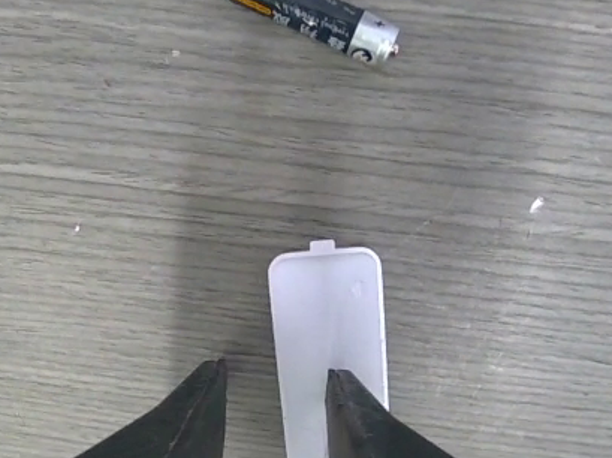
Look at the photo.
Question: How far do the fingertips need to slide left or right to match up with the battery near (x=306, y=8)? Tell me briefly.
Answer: Around 0.7 cm to the right.

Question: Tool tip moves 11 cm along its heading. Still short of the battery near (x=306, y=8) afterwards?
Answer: no

